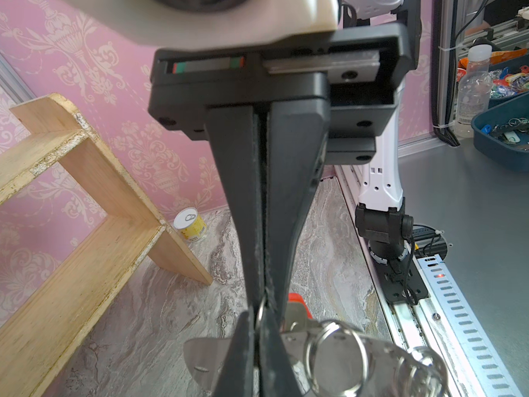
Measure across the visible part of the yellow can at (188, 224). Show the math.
True size ≈ 9.5 cm
Opposite edges: (180, 211), (199, 239)
Size in pixels = √((199 - 180)² + (239 - 211)²) = 34 px
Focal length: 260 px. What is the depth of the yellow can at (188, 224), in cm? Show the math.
Distance from the camera = focal length × true size / size in pixels = 260 × 9.5 / 34 = 72.6 cm
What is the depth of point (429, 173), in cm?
63.5
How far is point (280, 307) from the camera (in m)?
0.097
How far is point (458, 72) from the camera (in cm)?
65.1
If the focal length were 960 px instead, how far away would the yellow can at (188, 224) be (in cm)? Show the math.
Distance from the camera = focal length × true size / size in pixels = 960 × 9.5 / 34 = 268.2 cm
